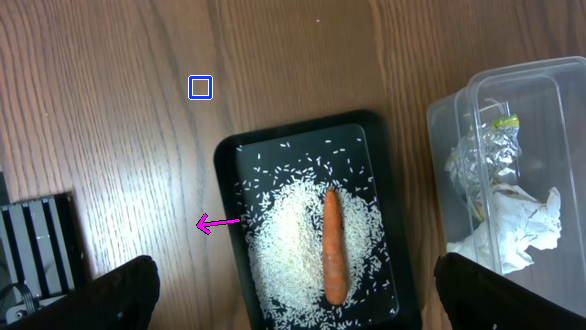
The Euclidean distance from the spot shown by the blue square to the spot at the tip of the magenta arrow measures 16.3 centimetres.
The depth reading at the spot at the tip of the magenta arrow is 35.0 centimetres.
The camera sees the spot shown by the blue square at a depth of 34.8 centimetres.
